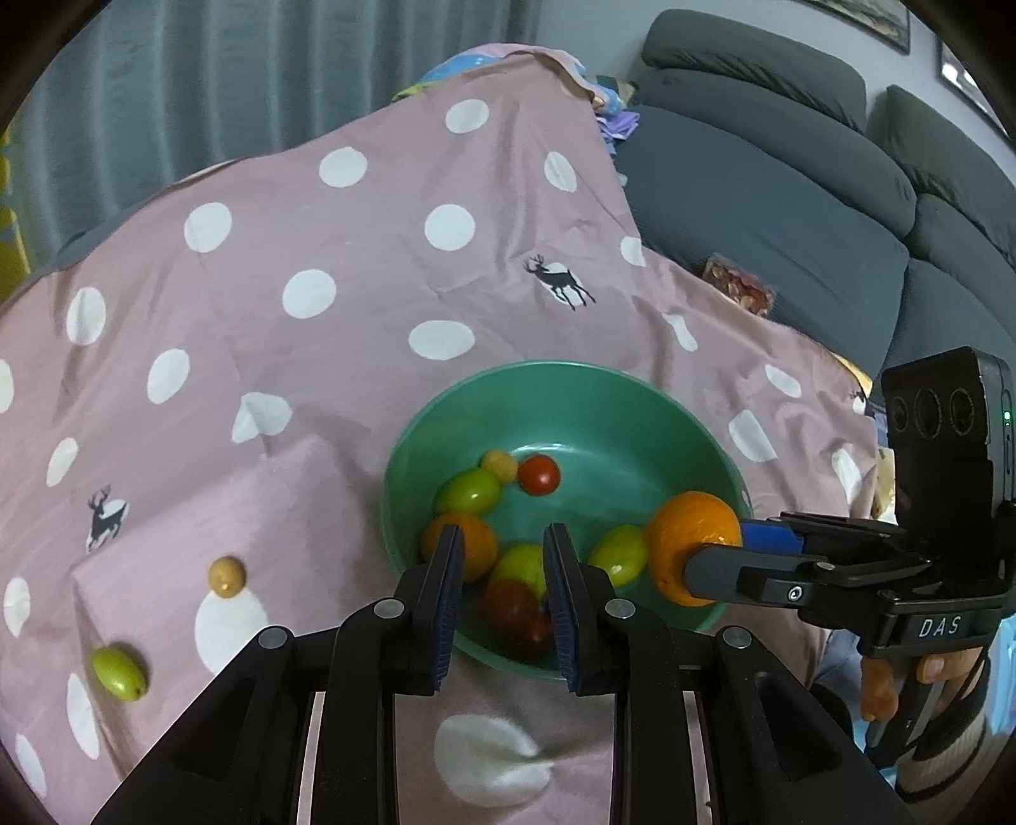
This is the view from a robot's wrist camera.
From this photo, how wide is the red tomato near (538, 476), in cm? 3.0 centimeters
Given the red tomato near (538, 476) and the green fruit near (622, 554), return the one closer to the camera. The green fruit
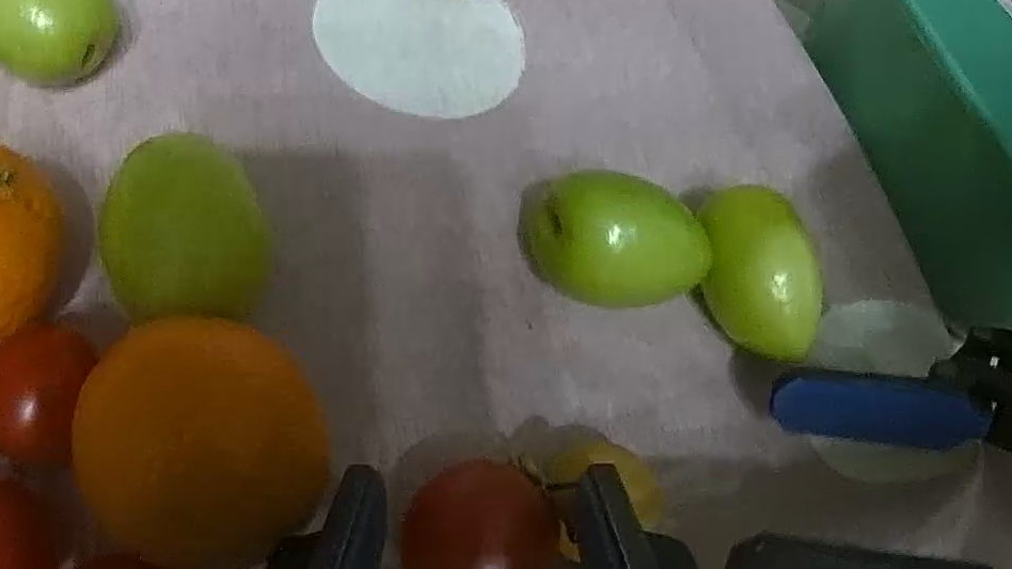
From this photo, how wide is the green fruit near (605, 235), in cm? 3.2 centimeters
